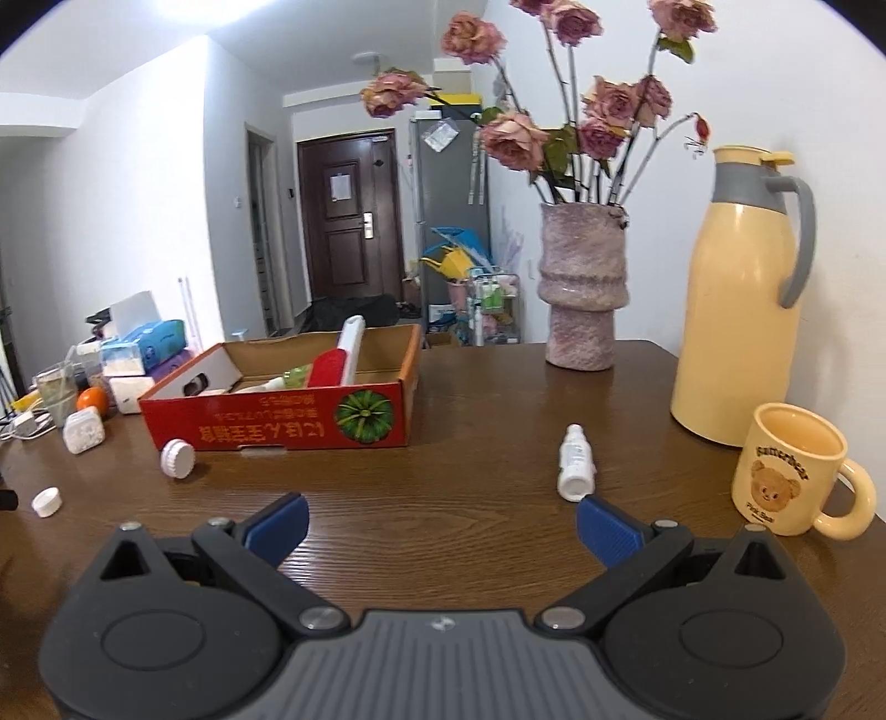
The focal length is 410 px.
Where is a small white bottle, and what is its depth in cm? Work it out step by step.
Position in the image: (577, 463)
Edges: (558, 462), (595, 464)
Size in the image = sqrt((595 - 558)**2 + (464 - 462)**2) = 37 px
Physical size ~ 3.1 cm
Distance = focal length * physical size / size in the image = 410 * 3.1 / 37 = 34.4 cm
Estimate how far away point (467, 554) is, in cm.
27.4
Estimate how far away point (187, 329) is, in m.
2.57
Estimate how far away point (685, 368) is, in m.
0.40
